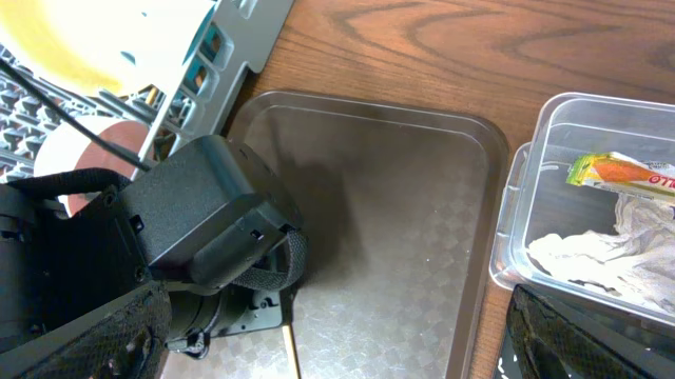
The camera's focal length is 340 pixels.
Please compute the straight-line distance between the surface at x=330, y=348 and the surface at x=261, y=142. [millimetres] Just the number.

233

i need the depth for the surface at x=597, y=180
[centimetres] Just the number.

28.7

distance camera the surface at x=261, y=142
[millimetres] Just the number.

399

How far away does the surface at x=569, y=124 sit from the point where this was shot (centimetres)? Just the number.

25.4

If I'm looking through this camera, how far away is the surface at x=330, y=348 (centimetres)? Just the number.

31.8

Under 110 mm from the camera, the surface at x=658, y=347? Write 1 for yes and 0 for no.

0

